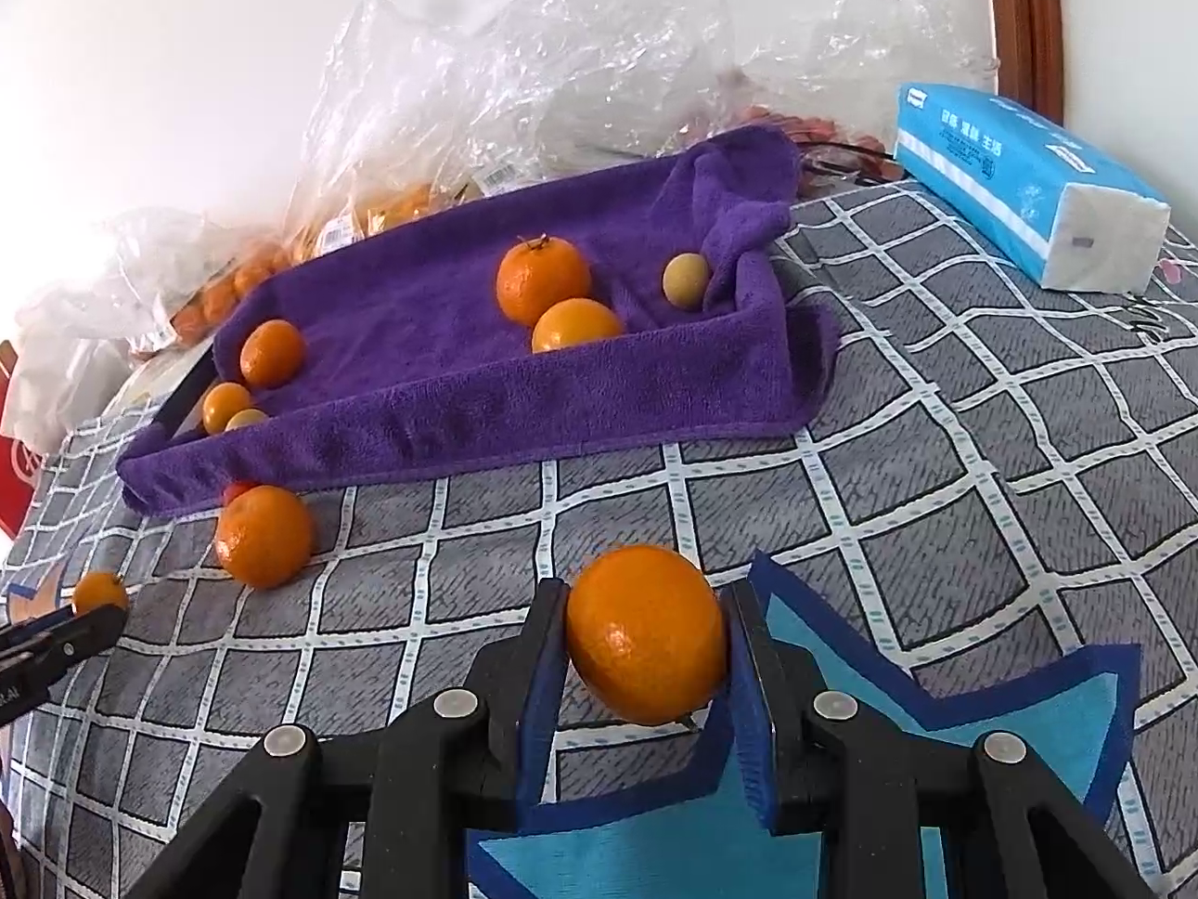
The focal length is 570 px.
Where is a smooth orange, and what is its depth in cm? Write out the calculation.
Pixel: (580, 319)
Edge pixels: (532, 331), (613, 313)
Size in pixels = √((613 − 532)² + (331 − 313)²) = 83 px
Physical size ≈ 3.0 cm
Depth = focal length × physical size / size in pixels = 570 × 3.0 / 83 = 20.6 cm
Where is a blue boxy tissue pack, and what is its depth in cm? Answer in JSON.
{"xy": [1080, 223], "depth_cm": 17.4}
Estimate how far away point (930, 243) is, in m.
0.232
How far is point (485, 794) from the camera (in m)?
0.064
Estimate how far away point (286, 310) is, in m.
0.339
